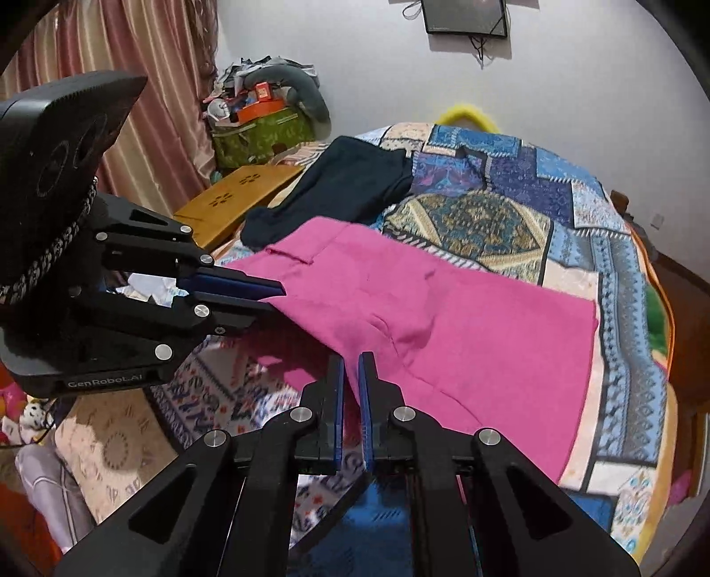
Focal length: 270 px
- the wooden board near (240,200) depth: 73.1 centimeters
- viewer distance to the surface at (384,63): 109.8 centimeters
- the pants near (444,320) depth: 20.8 centimeters
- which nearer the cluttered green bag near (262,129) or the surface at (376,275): the surface at (376,275)
